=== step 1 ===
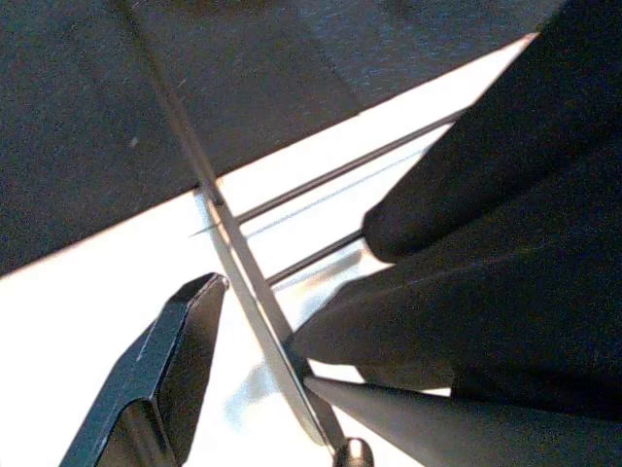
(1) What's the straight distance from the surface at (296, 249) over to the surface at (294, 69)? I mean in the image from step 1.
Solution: 393 mm
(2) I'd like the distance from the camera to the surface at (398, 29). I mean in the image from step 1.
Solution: 876 mm
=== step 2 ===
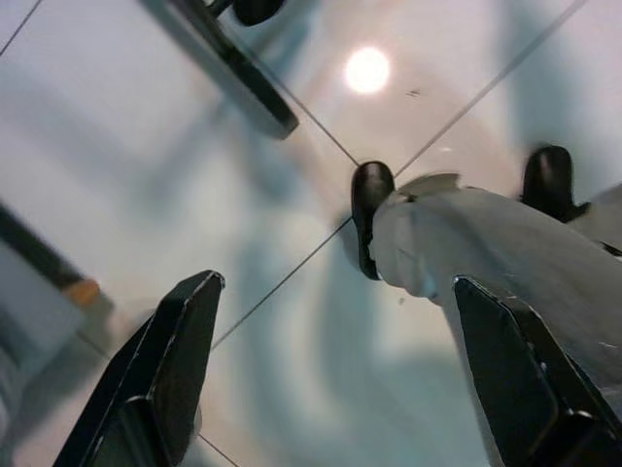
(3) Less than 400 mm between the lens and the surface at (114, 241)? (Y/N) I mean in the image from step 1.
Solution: N
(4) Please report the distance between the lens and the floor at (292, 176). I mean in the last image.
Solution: 615 mm
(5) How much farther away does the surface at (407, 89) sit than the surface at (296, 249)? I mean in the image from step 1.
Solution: 119 mm
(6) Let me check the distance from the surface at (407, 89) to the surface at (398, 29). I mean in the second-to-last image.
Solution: 158 mm
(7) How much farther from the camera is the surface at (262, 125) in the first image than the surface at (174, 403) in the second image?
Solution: 700 mm
